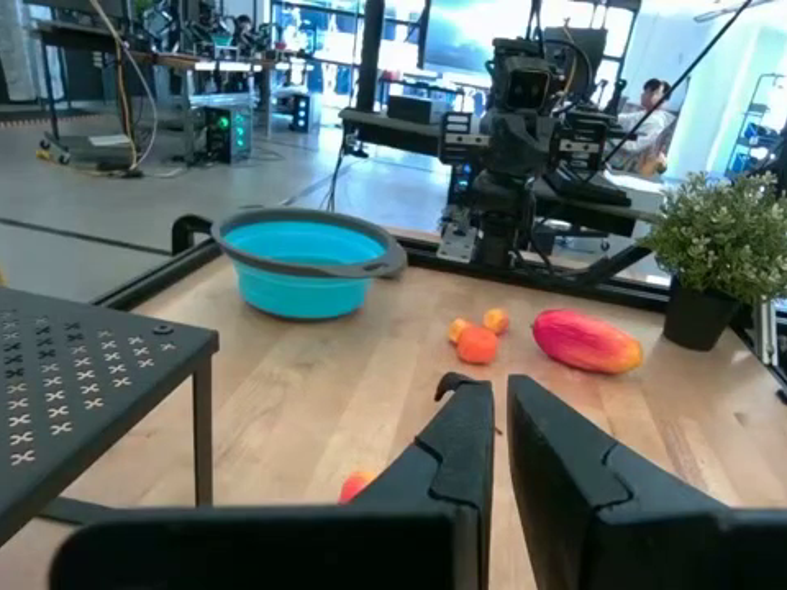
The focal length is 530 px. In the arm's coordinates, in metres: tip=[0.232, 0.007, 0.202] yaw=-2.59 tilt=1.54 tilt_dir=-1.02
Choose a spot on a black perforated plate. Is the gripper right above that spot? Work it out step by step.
Black perforated plate: at (46, 369)
Where the gripper would land: below the image
Gap right in the image ≈ -0.165 m
Gap up in the image ≈ 0.094 m
Image right, in the arm's axes = (cos(yaw), sin(yaw)) = (cos(-2.59), sin(-2.59)) = (-0.852, -0.524)
Image up, in the arm's axes = (-sin(yaw), cos(yaw)) = (0.524, -0.852)
Move = gap right * image right + gap up * image up = -0.165 * (-0.852, -0.524) + 0.094 * (0.524, -0.852) = (0.190, 0.006) m
New position = tip + move = (0.232, 0.007) + (0.190, 0.006) = (0.422, 0.013) m
Distance to move = sqrt(0.190^2 + 0.006^2) = 0.190 m
Lined up (within 0.02 m)? 0.190 >= 0.02, so no
